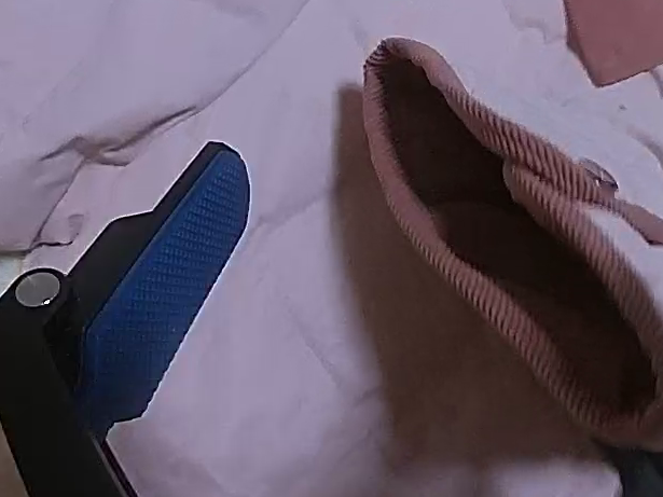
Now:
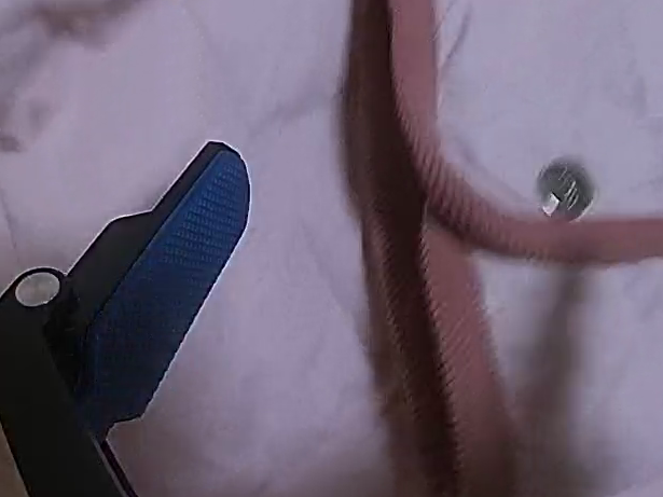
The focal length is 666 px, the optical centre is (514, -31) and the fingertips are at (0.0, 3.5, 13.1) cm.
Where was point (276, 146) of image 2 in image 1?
[264, 248]
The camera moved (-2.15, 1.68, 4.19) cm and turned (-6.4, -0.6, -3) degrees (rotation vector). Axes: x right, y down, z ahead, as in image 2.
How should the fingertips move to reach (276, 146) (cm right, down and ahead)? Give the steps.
Same point in image 1: (264, 248)
Lens distortion: too large to triangulate
Depth ≈ 15.0 cm
Right of the camera ≈ -5.8 cm
Down from the camera ≈ 4.3 cm
From the fingertips = (right, down, depth) - fingertips = (-5.8, 4.3, 15.0) - (0.0, 3.5, 13.1) = (-5.8, 0.8, 1.9) cm
Between the fingers? no
